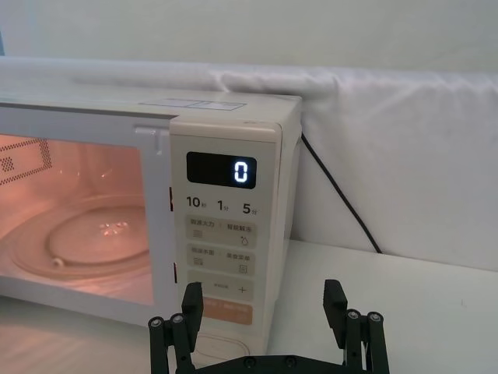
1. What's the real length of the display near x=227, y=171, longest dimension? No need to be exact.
Somewhere around 5 cm.
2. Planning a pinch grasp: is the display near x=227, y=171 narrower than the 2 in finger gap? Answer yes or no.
Yes.
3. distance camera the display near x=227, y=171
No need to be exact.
Close to 22 cm.
